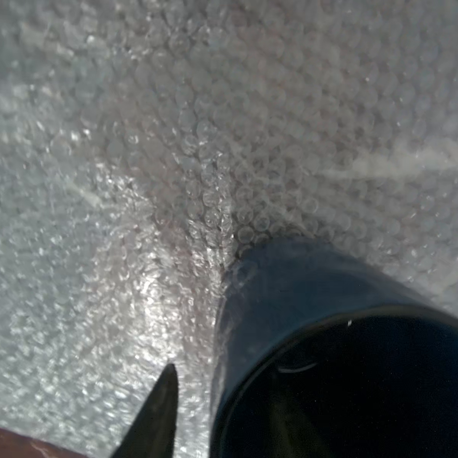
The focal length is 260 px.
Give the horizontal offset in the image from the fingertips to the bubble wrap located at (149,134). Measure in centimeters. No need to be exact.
It's 4cm to the left.
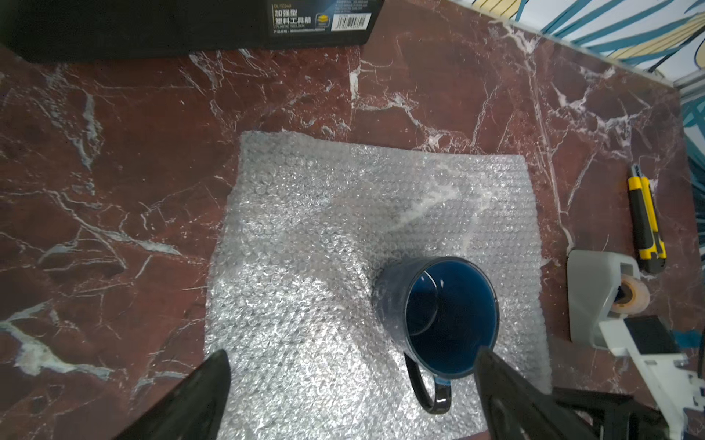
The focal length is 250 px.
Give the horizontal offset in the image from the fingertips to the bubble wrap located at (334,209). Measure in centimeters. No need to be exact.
It's 2cm to the left.
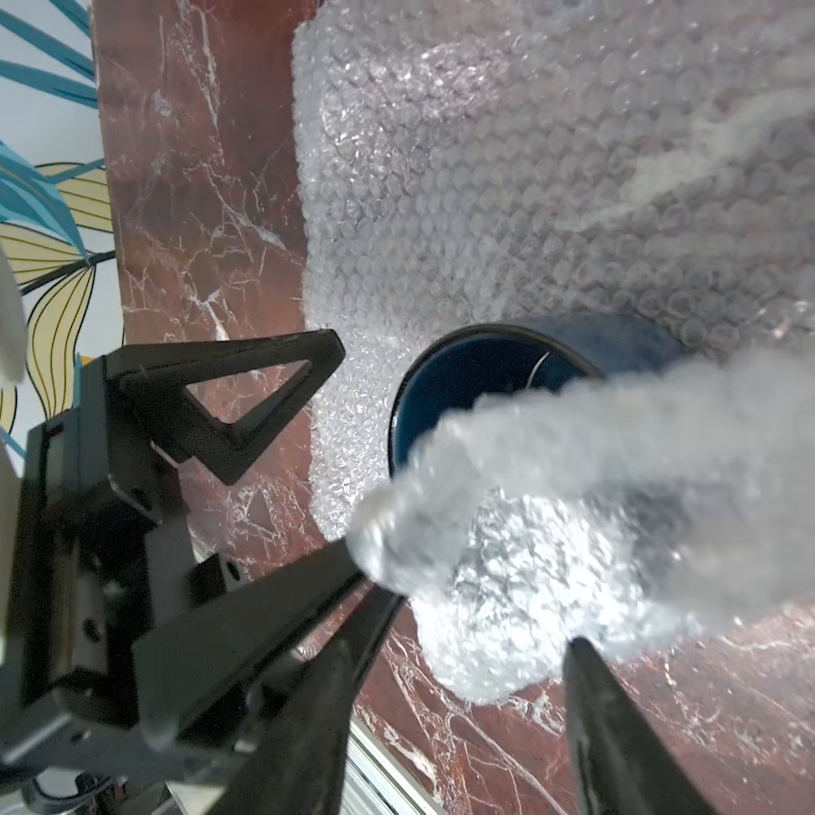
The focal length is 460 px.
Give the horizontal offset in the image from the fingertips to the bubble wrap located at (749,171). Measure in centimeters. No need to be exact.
It's 9cm to the right.
